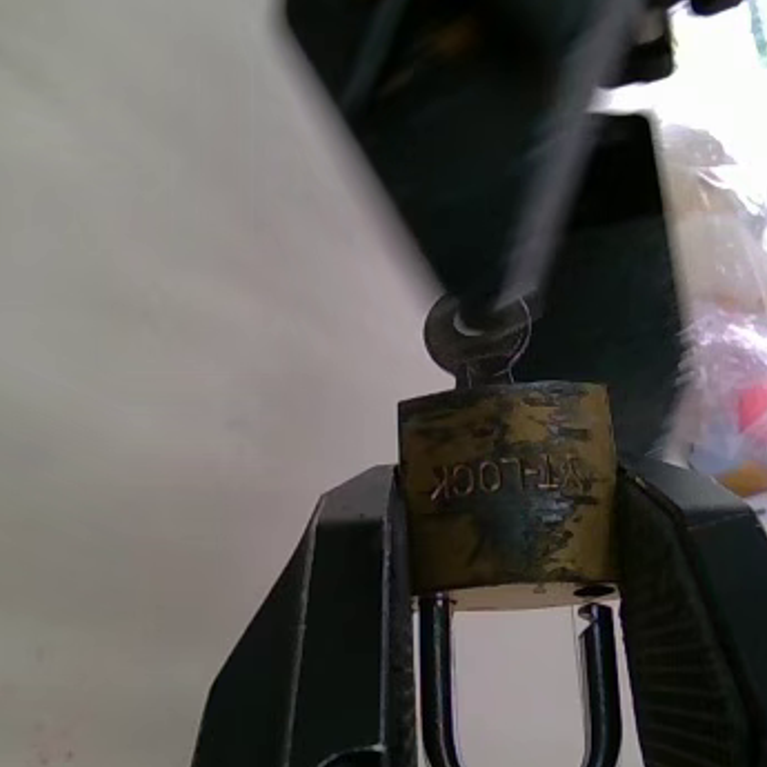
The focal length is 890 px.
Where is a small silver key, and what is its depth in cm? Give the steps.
Location: (481, 341)
Opposite edges: (425, 341), (527, 344)
Span in pixels = sqrt((527 - 425)**2 + (344 - 341)**2) = 102 px
Actual span ~ 1.2 cm
Distance = focal length * actual span / span in pixels = 890 * 1.2 / 102 = 10.5 cm
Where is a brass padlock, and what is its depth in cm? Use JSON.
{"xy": [503, 490], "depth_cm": 9.0}
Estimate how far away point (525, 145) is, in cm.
9.1
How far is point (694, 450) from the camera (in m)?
0.414
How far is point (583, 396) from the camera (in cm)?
9.3
